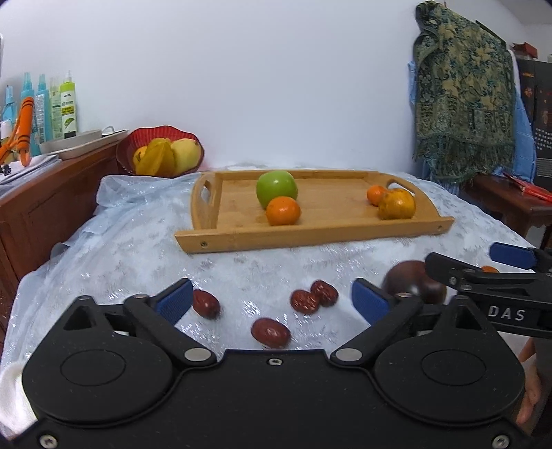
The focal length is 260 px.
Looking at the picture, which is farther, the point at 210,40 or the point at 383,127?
the point at 383,127

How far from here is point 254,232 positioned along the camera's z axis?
0.277 m

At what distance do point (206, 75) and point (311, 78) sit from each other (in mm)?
307

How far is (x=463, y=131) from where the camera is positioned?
0.683 m

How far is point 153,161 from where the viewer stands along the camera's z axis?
486 millimetres

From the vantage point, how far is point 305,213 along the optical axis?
0.366m

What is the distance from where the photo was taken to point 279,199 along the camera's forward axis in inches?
12.29

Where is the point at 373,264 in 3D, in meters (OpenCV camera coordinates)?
(0.110, 0.053, 0.270)

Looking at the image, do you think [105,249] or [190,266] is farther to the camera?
[105,249]

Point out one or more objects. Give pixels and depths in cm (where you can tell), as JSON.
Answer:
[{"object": "small tangerine", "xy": [376, 193]}, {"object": "red basket", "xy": [155, 134]}, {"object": "green apple", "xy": [276, 188], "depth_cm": 34.8}, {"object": "dark purple fruit", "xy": [409, 281], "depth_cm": 19.4}, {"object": "wooden side table", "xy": [517, 204]}, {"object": "wooden cabinet", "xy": [44, 204]}]

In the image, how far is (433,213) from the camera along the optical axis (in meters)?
0.337

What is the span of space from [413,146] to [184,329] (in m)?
0.925

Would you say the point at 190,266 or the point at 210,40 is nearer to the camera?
the point at 190,266

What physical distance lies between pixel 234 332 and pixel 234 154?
2.054ft

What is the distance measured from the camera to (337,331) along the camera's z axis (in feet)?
0.640

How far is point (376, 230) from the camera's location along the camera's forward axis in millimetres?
301

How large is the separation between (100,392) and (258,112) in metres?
0.750

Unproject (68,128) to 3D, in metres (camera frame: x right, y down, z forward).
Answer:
(-0.539, -0.233, 0.482)
